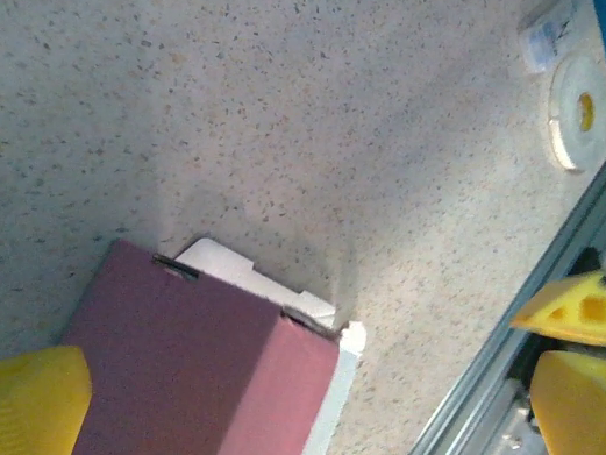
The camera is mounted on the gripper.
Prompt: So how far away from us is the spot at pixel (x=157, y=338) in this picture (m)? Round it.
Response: 0.15

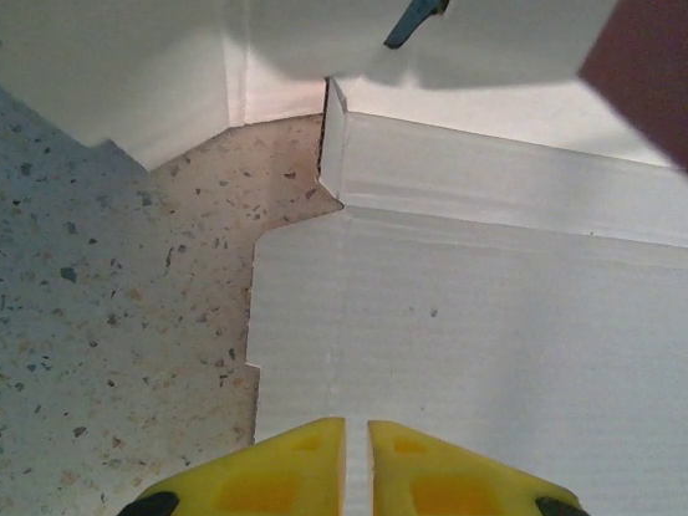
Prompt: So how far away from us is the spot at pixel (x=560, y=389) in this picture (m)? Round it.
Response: 0.15

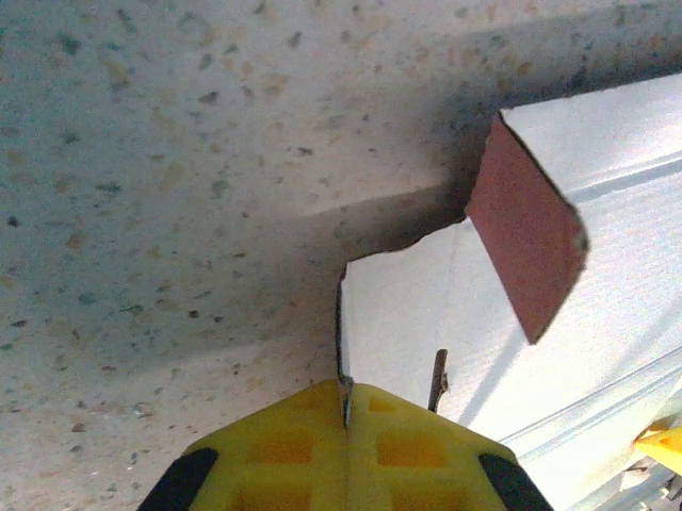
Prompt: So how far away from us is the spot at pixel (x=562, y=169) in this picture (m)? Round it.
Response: 0.11

